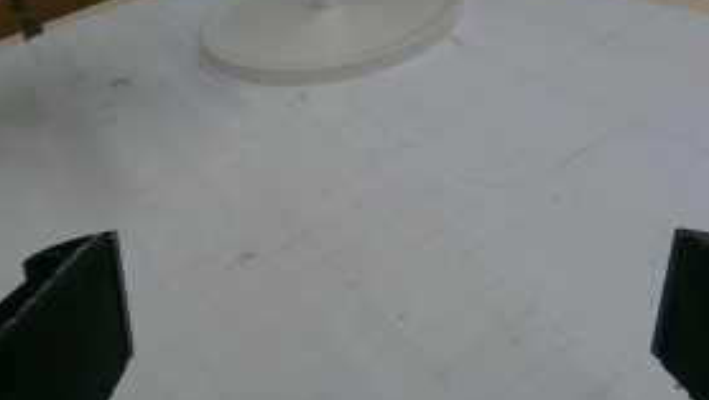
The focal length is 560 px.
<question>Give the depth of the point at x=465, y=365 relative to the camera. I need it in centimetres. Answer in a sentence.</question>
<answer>The point at x=465, y=365 is at a depth of 20.5 centimetres.</answer>
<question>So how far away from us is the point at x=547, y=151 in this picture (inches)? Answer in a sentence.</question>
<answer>The camera is separated from the point at x=547, y=151 by 11.5 inches.</answer>
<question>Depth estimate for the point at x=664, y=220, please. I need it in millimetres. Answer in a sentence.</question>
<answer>The camera sees the point at x=664, y=220 at a depth of 246 millimetres.</answer>
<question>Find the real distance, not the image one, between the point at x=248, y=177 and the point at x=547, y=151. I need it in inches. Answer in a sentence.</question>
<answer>In the real scene, the point at x=248, y=177 and the point at x=547, y=151 are separated by 6.3 inches, point to point.</answer>
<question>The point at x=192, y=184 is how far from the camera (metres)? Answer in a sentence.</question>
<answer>The point at x=192, y=184 lies at roughly 0.314 metres from the camera.</answer>
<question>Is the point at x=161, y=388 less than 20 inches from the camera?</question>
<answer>Yes.</answer>
